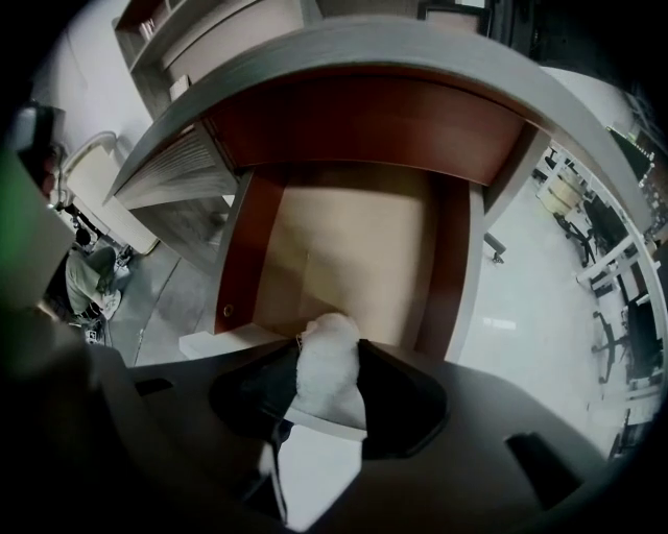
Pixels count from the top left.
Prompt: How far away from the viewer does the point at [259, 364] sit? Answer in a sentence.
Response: I'd estimate 55mm.

